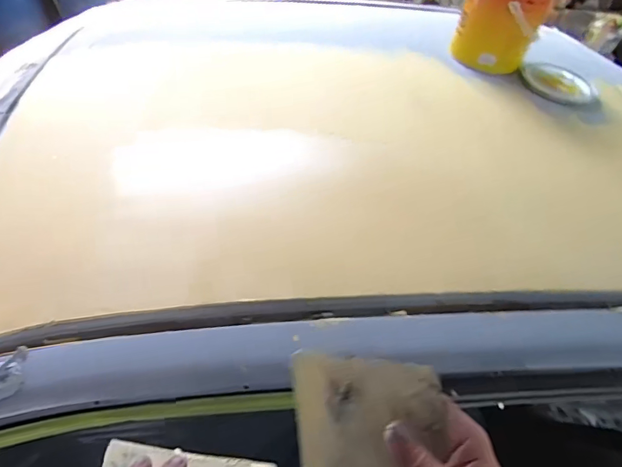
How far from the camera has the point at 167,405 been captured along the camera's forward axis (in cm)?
45.8

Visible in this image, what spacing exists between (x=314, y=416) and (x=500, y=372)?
0.995 feet

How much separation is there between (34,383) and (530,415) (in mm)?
1464

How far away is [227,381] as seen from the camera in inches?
17.80

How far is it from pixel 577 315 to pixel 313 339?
0.332 meters

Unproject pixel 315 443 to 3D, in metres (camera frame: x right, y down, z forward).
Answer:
(0.003, 0.135, 0.272)

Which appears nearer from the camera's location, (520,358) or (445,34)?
(520,358)

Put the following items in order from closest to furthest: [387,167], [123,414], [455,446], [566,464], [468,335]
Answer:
[455,446]
[123,414]
[468,335]
[387,167]
[566,464]

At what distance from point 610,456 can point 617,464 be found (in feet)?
0.078

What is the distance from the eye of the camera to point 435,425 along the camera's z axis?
0.278 meters

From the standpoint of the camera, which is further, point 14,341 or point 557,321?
point 557,321

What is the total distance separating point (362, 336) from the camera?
47.8 cm

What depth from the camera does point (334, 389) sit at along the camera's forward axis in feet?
0.921

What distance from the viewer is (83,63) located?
87.1 cm

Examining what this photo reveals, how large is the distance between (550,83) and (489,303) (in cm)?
56.7

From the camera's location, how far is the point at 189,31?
108.3 centimetres

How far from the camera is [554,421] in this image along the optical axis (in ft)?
4.327

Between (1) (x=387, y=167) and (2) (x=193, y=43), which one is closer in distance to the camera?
(1) (x=387, y=167)

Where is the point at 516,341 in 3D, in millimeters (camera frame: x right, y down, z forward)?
(238, 126, 499)

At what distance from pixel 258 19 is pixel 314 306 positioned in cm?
94.9

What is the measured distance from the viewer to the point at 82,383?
440 millimetres

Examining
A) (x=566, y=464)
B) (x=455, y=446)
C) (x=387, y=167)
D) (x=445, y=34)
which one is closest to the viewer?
(x=455, y=446)

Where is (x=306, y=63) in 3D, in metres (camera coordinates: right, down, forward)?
(-0.011, -0.351, 0.883)
